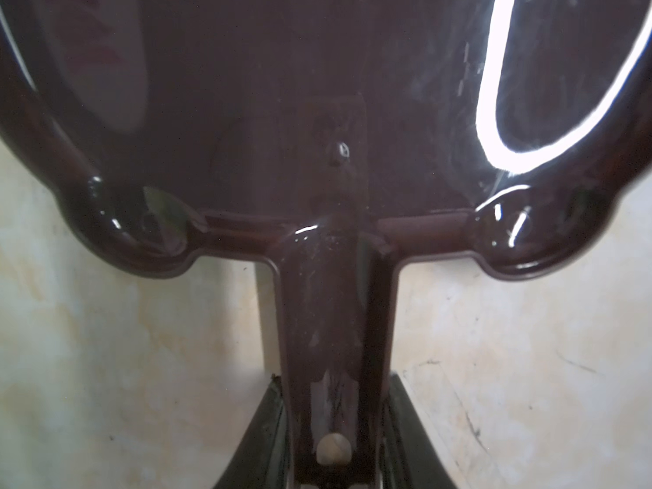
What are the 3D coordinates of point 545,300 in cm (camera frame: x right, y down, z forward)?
(6.5, 1.5, 8.7)

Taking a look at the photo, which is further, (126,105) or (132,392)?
(132,392)

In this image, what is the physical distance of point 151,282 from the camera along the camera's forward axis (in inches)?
3.75

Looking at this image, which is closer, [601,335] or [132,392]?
[601,335]

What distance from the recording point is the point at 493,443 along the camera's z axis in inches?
4.07

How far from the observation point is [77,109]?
7.3cm

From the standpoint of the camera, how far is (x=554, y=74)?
6.7 cm

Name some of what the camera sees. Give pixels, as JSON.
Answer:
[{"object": "dustpan handle", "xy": [329, 317]}]

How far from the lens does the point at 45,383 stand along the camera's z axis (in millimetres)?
111

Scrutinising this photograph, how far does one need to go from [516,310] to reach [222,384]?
98 mm

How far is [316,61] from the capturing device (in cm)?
6.9

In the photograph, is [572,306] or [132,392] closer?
[572,306]

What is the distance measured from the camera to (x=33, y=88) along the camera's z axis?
7.2cm

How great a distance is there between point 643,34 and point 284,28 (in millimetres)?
83

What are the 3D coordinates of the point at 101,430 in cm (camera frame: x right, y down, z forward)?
(-8.5, 6.5, 11.6)

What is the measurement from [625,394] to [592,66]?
9.4 cm

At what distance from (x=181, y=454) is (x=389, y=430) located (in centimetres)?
9.2

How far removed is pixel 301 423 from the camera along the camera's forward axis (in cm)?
8.0
